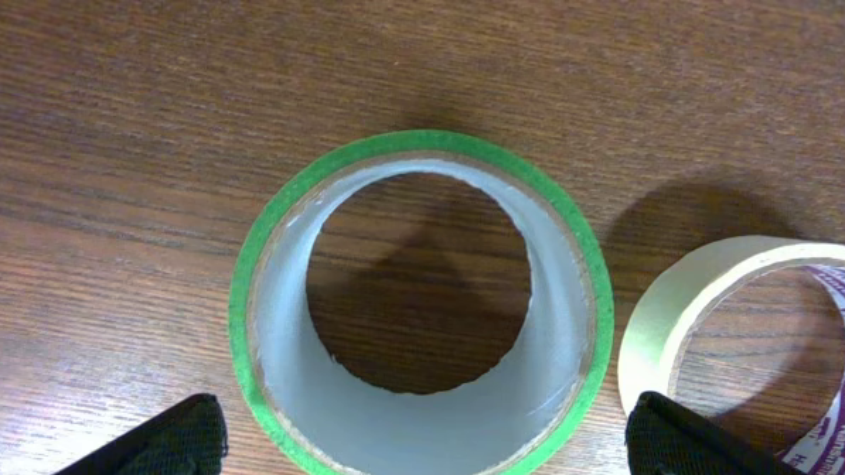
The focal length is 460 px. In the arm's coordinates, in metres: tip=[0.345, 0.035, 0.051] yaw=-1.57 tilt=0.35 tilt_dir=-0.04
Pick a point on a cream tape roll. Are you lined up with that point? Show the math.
Cream tape roll: at (837, 453)
Spot straight below the gripper: (429, 336)
Gap right in the picture ≈ 0.137 m
Gap up in the picture ≈ -0.037 m
Picture right, in the arm's axes = (cos(yaw), sin(yaw)) = (cos(-1.57), sin(-1.57)) = (0.001, -1.000)
Picture up, in the arm's axes = (-sin(yaw), cos(yaw)) = (1.000, 0.001)
Move = gap right · picture right + gap up · picture up = 0.137 · (0.001, -1.000) + (-0.037) · (1.000, 0.001) = (-0.037, -0.137) m
Target = tip + move = (0.345, 0.035) + (-0.037, -0.137) = (0.308, -0.102) m
Length of the move = √((-0.037)² + (-0.137)²) = 0.142 m
Lined up (within 0.02 m)? 0.142 ≥ 0.02, so no
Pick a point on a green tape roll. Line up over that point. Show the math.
Green tape roll: at (406, 450)
Spot straight below the gripper: (429, 336)
Gap right in the picture ≈ -0.006 m
Gap up in the picture ≈ -0.022 m
Picture right, in the arm's axes = (cos(yaw), sin(yaw)) = (cos(-1.57), sin(-1.57)) = (0.001, -1.000)
Picture up, in the arm's axes = (-sin(yaw), cos(yaw)) = (1.000, 0.001)
Move = gap right · picture right + gap up · picture up = -0.006 · (0.001, -1.000) + (-0.022) · (1.000, 0.001) = (-0.022, 0.006) m
Target = tip + move = (0.345, 0.035) + (-0.022, 0.006) = (0.323, 0.041) m
Length of the move = √((-0.022)² + 0.006²) = 0.023 m
Already lined up (within 0.02 m)? 0.023 ≥ 0.02, so no
